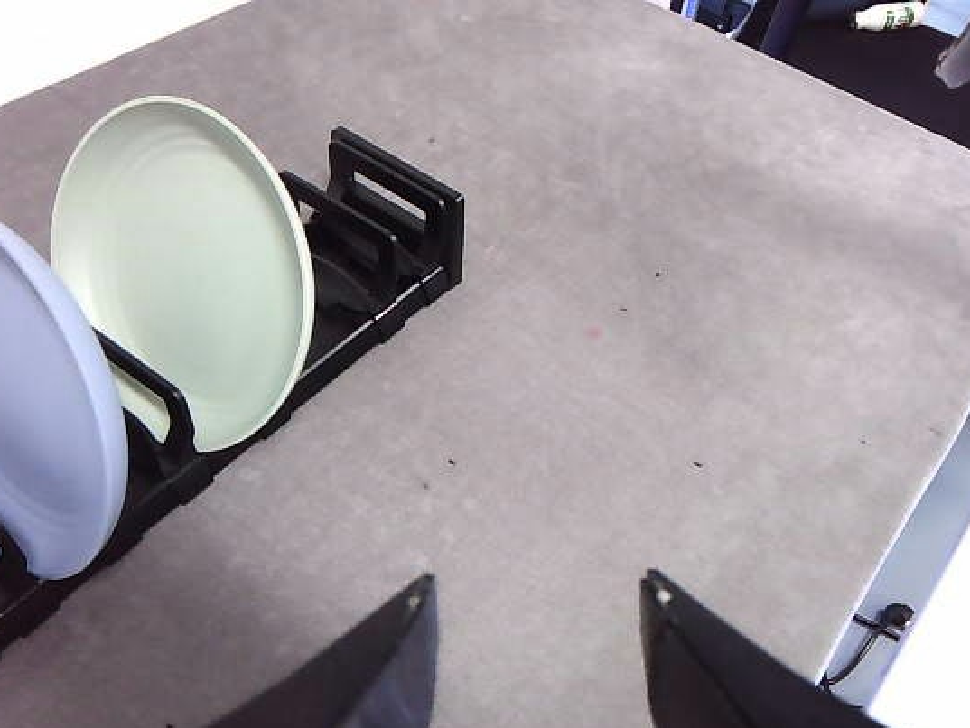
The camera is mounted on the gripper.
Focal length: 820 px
> Should the gripper move to the right or to the left in order to line up with the green plate at (183, 261)?
left
> Toward the green plate at (183, 261), how far does the blue plate at (18, 414) need to go in each camera direction: left/right, up/down, forward/back? I need it in cm. No need to be exact.
6 cm to the right; 9 cm up; 5 cm forward
